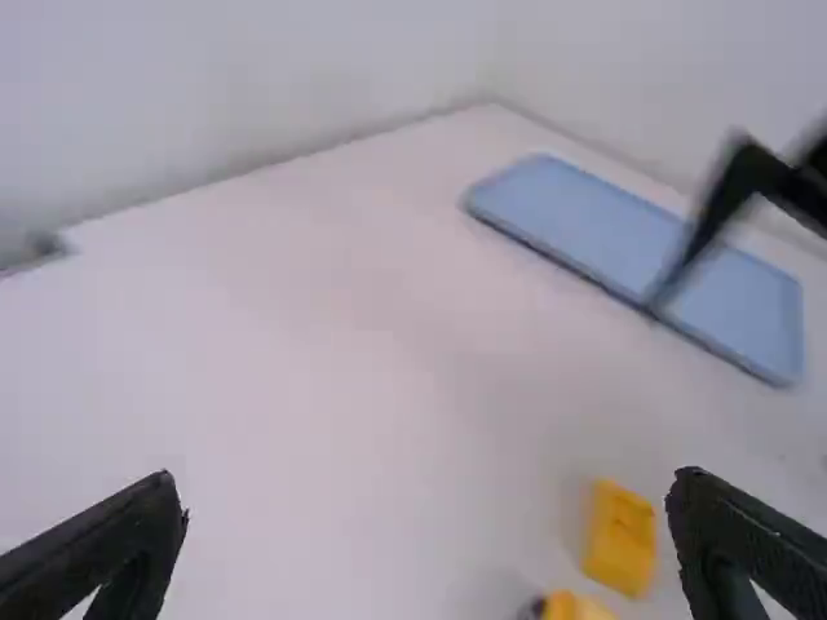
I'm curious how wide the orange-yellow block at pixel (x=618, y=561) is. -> Best guess: 1.4 in.
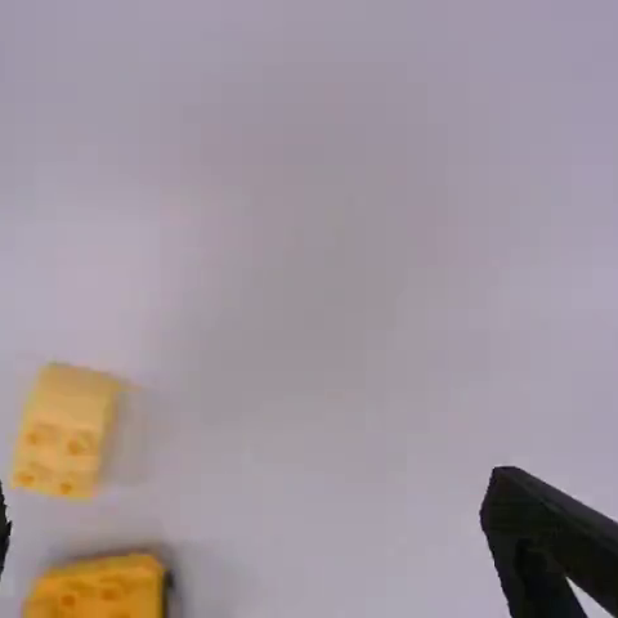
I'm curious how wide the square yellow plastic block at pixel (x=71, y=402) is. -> Best guess: 1.2 in.
